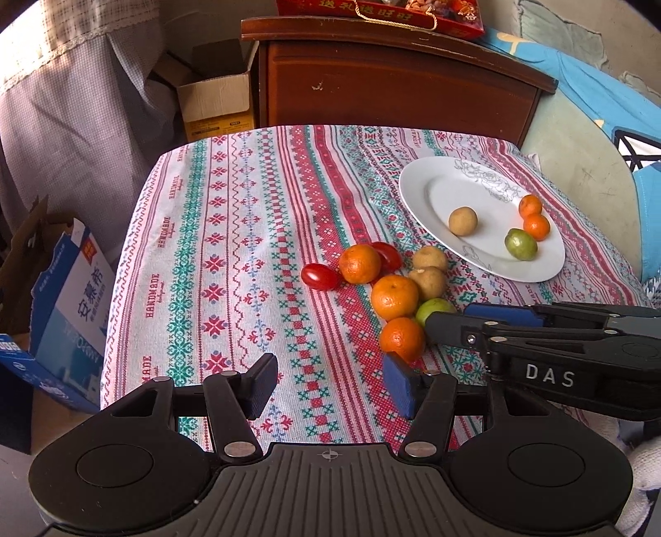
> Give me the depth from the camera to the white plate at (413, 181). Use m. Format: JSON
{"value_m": 0.315}
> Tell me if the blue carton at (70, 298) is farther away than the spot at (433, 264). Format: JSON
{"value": true}
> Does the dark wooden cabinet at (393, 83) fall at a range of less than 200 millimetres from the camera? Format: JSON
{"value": false}
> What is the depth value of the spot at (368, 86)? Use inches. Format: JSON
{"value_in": 13.8}
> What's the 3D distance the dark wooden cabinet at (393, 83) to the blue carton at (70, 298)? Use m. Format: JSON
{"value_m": 0.551}
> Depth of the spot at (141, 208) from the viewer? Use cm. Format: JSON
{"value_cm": 27.4}
